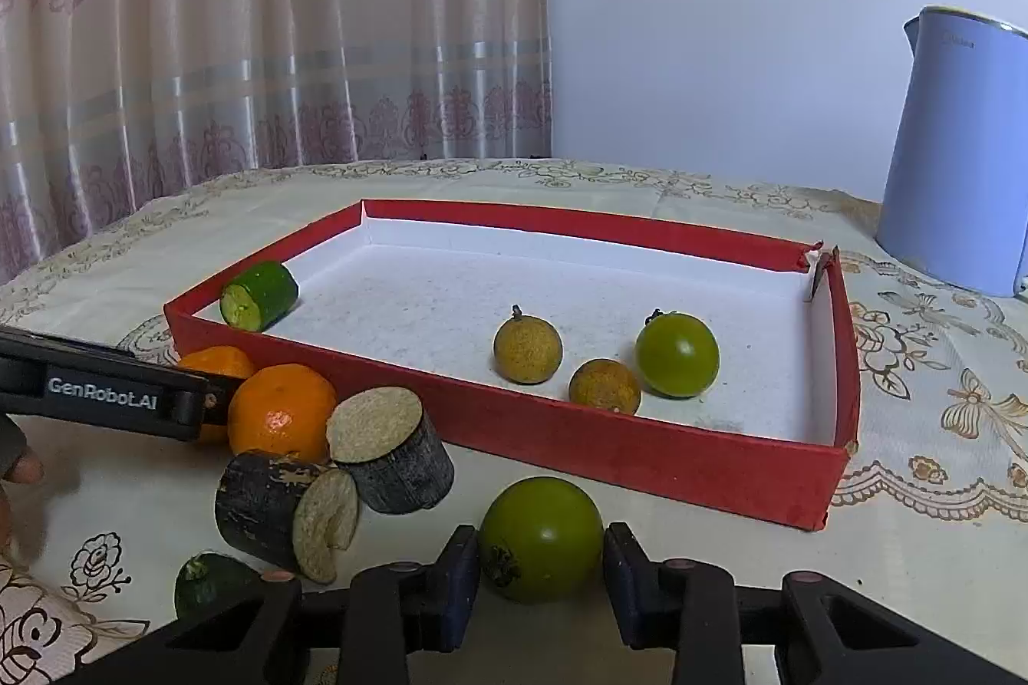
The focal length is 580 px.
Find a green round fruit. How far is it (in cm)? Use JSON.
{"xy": [542, 537], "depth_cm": 12.7}
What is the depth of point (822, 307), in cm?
27.6
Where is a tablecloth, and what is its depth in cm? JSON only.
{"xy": [967, 583], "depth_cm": 14.9}
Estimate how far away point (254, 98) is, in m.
0.822
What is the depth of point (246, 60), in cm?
76.9
